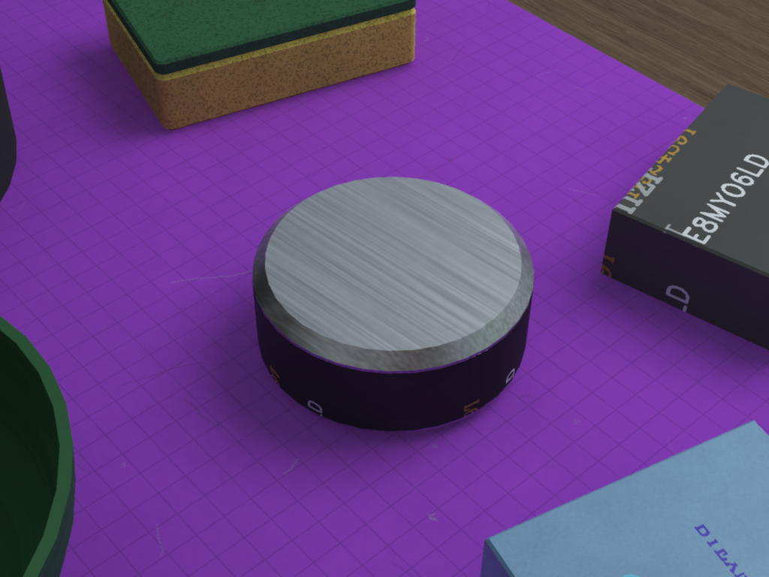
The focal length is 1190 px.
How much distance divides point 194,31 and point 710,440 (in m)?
0.249

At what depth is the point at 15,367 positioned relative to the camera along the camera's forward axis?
298mm

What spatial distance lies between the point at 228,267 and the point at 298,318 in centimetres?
7.4

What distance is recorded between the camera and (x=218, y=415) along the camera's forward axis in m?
0.357

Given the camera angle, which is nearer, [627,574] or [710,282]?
[627,574]

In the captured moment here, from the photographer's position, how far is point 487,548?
0.296 m

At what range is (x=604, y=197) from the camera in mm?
432

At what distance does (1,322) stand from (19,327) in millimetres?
89

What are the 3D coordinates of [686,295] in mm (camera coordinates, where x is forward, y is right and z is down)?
(384, 98, 2)

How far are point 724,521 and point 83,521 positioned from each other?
6.76 inches

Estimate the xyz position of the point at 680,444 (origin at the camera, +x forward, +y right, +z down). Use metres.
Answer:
(0.350, 0.087, 0.046)

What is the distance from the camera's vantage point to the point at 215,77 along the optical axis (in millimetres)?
450

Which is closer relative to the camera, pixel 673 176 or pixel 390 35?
pixel 673 176

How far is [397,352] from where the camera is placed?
12.93 inches

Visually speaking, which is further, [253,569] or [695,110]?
[695,110]

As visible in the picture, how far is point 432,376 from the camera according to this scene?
0.332m

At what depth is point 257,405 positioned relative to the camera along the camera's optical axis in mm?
359
